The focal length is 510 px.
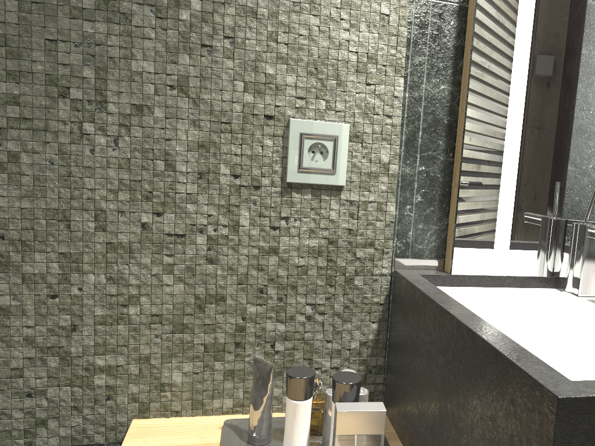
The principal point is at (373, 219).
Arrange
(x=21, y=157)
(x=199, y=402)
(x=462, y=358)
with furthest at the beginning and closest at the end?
1. (x=199, y=402)
2. (x=21, y=157)
3. (x=462, y=358)

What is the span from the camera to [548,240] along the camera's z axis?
3.79ft

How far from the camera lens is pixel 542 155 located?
1124 millimetres

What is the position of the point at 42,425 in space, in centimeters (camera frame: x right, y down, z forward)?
(-65, 40, 99)

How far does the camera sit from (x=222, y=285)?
1.03m

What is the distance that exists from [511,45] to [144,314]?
93cm

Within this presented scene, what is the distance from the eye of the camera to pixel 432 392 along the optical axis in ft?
2.84

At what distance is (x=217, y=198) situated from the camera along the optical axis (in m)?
1.01

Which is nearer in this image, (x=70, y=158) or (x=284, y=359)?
(x=70, y=158)

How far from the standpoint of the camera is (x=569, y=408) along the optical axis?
0.53m

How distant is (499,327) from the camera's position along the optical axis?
1010mm

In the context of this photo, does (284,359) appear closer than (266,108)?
No

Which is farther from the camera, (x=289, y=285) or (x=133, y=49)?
(x=289, y=285)

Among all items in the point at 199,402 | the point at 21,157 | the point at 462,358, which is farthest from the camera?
the point at 199,402

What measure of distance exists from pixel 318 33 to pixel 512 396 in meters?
0.77

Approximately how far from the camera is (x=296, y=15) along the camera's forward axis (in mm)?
1007

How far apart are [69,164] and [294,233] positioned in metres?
0.44

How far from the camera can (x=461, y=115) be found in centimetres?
109

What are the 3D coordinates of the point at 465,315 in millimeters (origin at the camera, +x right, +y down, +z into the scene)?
(144, 152, 800)

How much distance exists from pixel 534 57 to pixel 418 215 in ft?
1.38

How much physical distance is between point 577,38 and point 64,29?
1023 mm

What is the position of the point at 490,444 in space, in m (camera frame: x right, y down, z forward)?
(0.15, 0.29, 0.66)

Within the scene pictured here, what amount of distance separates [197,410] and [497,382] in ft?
2.25
